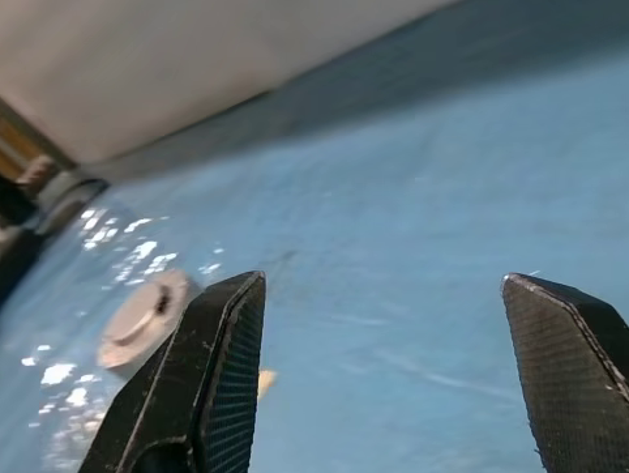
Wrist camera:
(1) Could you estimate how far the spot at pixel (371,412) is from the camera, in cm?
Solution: 25.5 centimetres
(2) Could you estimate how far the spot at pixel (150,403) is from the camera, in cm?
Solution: 6.6 centimetres
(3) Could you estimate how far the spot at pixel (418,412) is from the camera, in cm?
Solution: 23.8 centimetres
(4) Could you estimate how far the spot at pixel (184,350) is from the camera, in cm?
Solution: 7.2 centimetres
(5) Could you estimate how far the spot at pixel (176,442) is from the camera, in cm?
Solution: 5.9 centimetres
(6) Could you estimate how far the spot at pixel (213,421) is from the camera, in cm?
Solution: 6.6 centimetres
